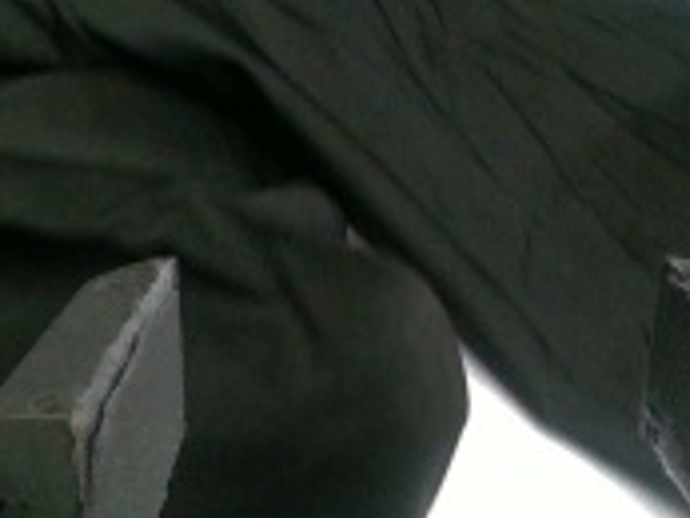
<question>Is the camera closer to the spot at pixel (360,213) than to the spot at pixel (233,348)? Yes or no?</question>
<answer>no</answer>
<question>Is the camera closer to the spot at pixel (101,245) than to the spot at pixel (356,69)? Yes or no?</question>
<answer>yes</answer>
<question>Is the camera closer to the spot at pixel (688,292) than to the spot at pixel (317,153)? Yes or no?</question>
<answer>yes</answer>
